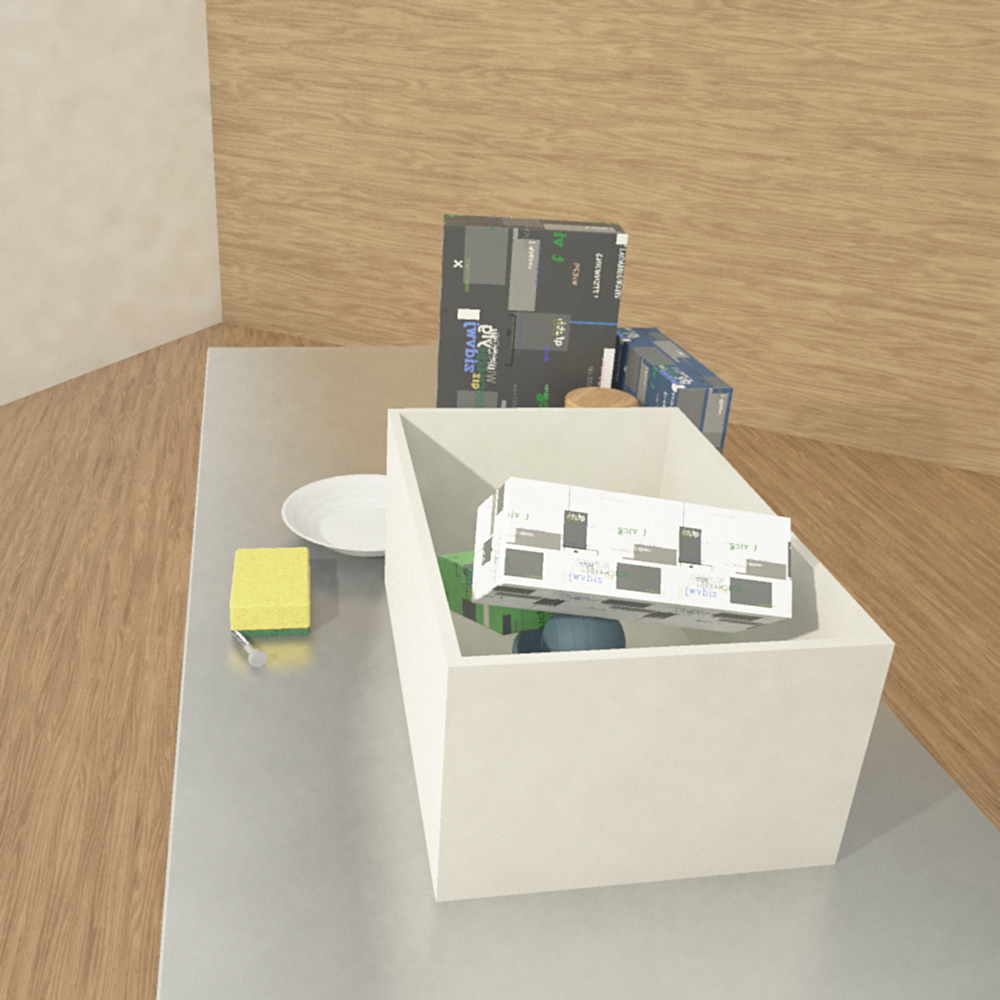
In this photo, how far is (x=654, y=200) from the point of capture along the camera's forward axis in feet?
11.182

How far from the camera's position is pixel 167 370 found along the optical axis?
12.164ft

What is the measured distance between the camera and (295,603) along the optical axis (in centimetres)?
85.6

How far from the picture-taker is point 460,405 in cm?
111.9

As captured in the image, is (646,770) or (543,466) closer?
(646,770)

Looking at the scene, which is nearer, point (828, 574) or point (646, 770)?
point (646, 770)

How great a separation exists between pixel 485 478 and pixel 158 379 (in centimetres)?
297.3

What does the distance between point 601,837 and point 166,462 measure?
2612mm

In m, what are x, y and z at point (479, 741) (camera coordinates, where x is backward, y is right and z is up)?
(-0.574, -0.011, -0.134)

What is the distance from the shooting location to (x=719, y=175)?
10.824 ft

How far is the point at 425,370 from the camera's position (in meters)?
1.503

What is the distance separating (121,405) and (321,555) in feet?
8.650

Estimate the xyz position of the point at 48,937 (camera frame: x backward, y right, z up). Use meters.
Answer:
(-1.505, -0.656, -0.635)

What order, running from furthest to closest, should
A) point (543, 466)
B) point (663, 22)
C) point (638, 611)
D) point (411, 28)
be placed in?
point (411, 28) → point (663, 22) → point (543, 466) → point (638, 611)

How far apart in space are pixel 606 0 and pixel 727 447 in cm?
145.4

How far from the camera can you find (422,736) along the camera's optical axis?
2.217 feet

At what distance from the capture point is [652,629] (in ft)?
2.974

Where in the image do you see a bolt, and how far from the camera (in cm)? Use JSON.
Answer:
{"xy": [255, 654], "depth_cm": 81.7}
